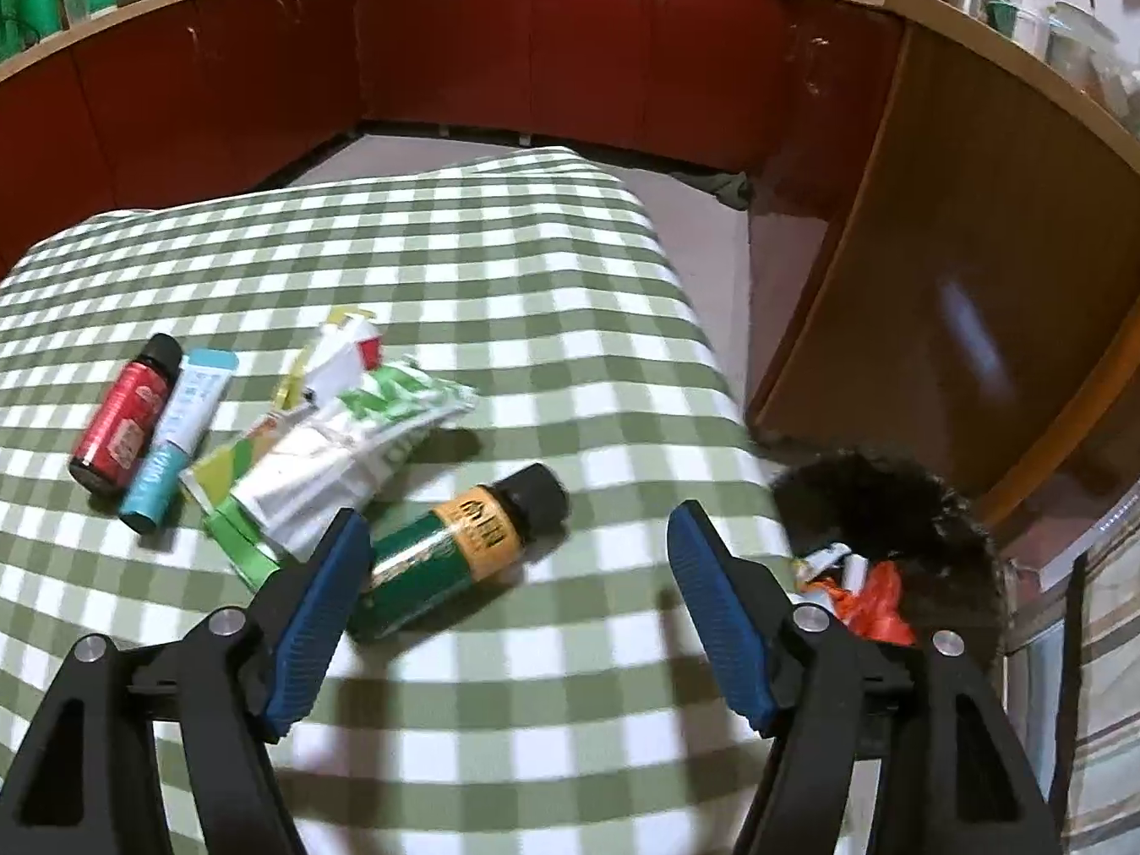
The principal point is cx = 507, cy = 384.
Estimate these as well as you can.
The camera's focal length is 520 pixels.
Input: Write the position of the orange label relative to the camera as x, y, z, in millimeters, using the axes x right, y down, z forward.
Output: (-9, 37, 129)
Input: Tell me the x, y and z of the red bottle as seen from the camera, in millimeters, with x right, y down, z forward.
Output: (-144, 23, 139)
